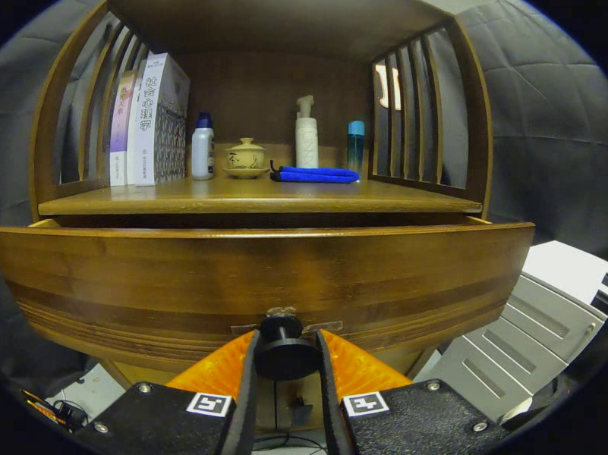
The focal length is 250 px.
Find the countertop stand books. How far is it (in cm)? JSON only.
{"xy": [148, 123], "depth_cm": 28.3}
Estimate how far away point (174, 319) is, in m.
0.14
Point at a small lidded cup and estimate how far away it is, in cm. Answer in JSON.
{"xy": [245, 158], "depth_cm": 39.9}
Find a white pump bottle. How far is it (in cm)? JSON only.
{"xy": [305, 134], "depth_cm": 43.7}
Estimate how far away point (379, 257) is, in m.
0.14
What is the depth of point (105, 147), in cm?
29.5
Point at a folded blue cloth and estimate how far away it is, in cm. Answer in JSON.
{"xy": [317, 175], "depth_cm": 38.1}
